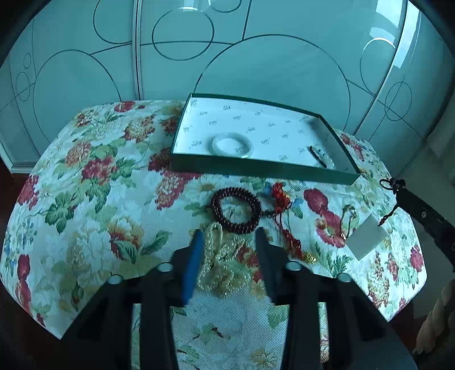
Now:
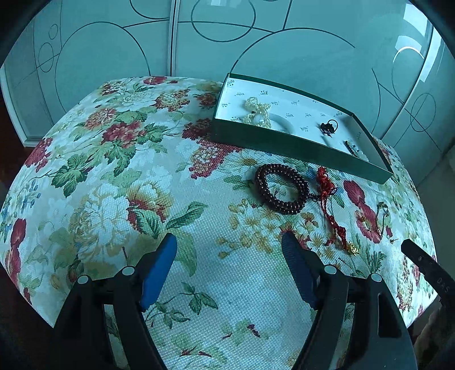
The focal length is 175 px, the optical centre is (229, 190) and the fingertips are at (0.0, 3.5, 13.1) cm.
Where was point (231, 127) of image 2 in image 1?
[187, 159]
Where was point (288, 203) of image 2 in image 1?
[241, 224]
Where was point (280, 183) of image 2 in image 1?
[235, 204]
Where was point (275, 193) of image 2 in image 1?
[231, 215]
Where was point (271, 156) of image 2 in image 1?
[228, 178]
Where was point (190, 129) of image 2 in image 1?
[155, 160]
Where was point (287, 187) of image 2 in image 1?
[242, 207]
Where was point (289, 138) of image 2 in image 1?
[244, 160]
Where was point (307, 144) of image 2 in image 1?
[262, 163]
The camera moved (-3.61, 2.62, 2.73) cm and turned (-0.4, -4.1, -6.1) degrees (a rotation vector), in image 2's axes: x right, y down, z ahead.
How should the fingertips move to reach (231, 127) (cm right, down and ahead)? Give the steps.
In image 1: (187, 159)
Lens distortion: small
Corrected for the turn = (187, 159) rotated by (0.4, 4.1, 6.1) degrees = (204, 155)
Parallax in y = 155 - 127 = 28 px
Pixels from centre = 155 - 190 = -35 px
Depth = (focal length * move down - pixels from centre * move ahead) / parallax = (175 * 2.62 - (-35) * 2.73) / 28 = (458.5 - (-95.55)) / 28 = 554.05 / 28 = 19.8 cm
Right of the camera ~ 0.2 cm
Down from the camera ~ -7.5 cm
Offset = (right, down, depth) - fingertips = (0.2, -7.5, 19.8) - (0.0, 3.5, 13.1) = (0.2, -11.0, 6.7) cm
Between the fingers? no
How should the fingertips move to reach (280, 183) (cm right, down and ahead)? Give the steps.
In image 1: (235, 204)
Lens distortion: small
Corrected for the turn = (235, 204) rotated by (0.4, 4.1, 6.1) degrees = (246, 204)
Parallax in x = 246 - 280 = -34 px
Pixels from centre = 246 - 229 = 17 px
Depth = (focal length * move right - pixels from centre * move ahead) / parallax = (175 * (-3.61) - 17 * 2.73) / (-34) = (-631.75 - 46.41) / (-34) = -678.16 / (-34) = 19.9 cm
Right of the camera ~ 6.0 cm
Down from the camera ~ -0.8 cm
Offset = (right, down, depth) - fingertips = (6.0, -0.8, 19.9) - (0.0, 3.5, 13.1) = (6.0, -4.3, 6.8) cm
Between the fingers? no
